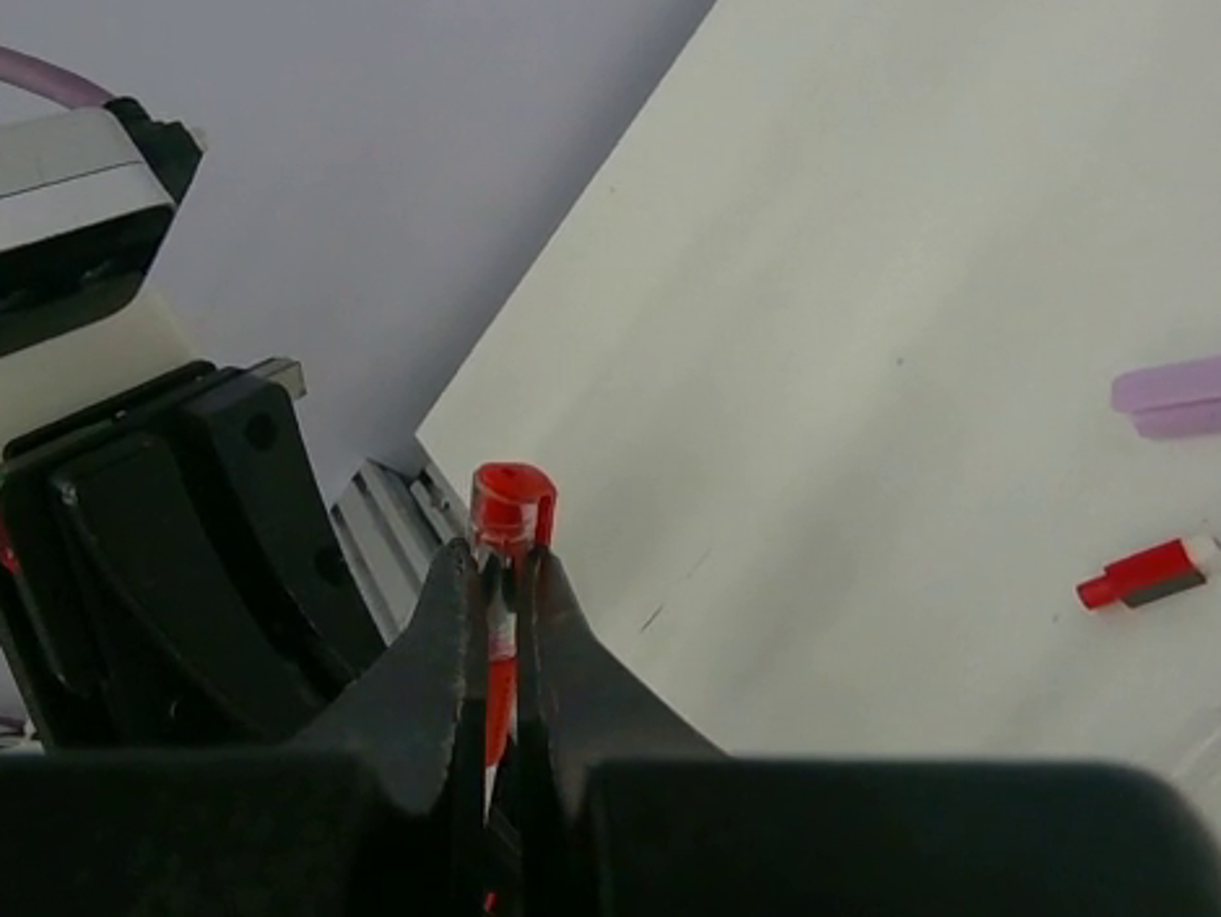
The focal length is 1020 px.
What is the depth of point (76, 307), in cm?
19.6
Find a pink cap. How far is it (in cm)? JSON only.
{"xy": [1198, 396], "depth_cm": 31.5}
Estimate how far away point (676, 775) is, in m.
0.034
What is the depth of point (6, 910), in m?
0.031
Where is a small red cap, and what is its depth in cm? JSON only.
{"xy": [1144, 575], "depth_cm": 30.7}
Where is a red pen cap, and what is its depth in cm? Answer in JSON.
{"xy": [513, 507], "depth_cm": 13.9}
